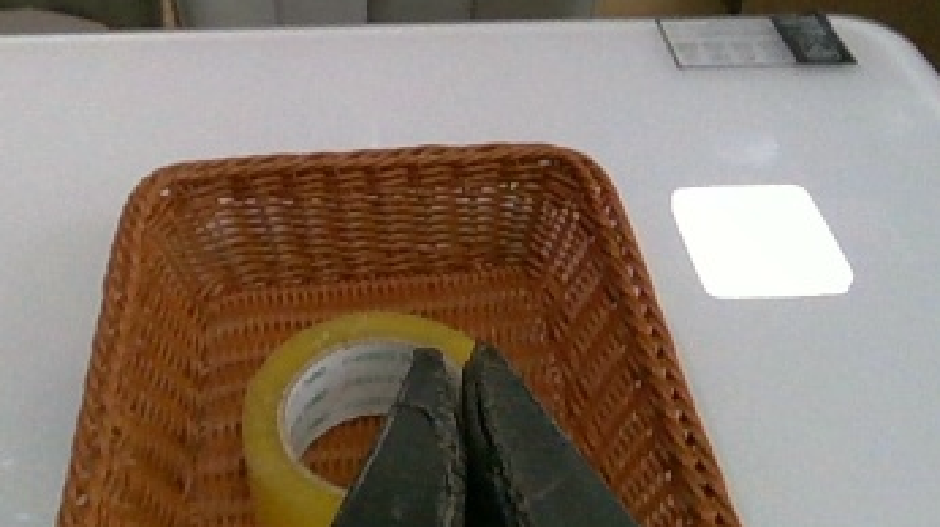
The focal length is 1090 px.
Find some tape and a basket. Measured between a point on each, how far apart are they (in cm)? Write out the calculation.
Tape: pixel (335, 373), depth ≈ 46.4 cm
Basket: pixel (506, 243), depth ≈ 57.1 cm
Offset in the image plane ≈ 9.8 cm
Depth offset = 57.1 - 46.4 = 10.7 cm
Total distance = √(offset in the image plane² + depth offset²) = √(9.8² + 10.7²) = 14.5 cm
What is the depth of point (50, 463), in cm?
48.9
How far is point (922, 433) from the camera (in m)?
0.513
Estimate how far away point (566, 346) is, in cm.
52.0
